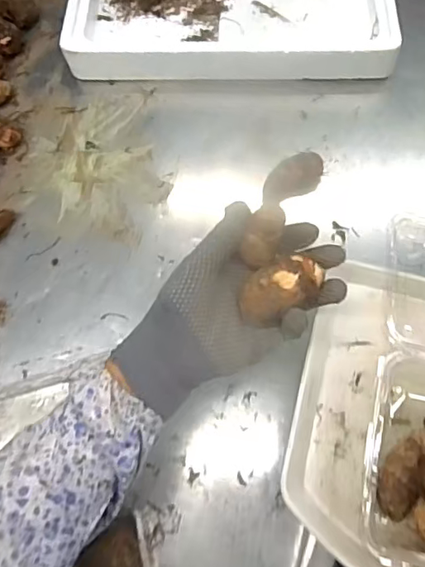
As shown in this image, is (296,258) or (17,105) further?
(17,105)

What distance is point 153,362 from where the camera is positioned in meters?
0.39

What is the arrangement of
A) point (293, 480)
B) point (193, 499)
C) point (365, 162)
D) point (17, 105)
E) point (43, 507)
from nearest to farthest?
1. point (43, 507)
2. point (293, 480)
3. point (193, 499)
4. point (365, 162)
5. point (17, 105)

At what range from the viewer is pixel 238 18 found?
0.70 metres

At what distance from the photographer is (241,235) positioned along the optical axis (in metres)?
0.39

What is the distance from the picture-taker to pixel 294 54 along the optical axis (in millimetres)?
630

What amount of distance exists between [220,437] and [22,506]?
23.2cm

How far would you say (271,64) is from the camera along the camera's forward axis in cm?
64.6

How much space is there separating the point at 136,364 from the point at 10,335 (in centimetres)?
27.3

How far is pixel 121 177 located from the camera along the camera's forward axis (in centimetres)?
64.9

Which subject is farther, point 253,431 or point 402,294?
point 253,431

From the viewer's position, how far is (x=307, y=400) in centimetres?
44.0

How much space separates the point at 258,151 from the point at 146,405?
37.1 centimetres

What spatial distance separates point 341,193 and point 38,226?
14.31 inches

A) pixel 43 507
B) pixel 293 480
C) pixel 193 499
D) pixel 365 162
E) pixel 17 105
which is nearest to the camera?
pixel 43 507

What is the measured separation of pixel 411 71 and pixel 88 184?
45.7cm

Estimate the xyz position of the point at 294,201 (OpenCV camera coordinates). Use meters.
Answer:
(0.100, -0.101, 0.627)

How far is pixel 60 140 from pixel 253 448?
0.43m

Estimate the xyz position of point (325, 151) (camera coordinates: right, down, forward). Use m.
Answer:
(0.142, -0.166, 0.639)

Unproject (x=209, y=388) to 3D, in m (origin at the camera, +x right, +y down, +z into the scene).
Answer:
(-0.001, 0.100, 0.570)

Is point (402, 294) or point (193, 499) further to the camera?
point (193, 499)

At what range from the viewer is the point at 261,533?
53.5 centimetres

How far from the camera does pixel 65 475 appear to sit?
14.64 inches
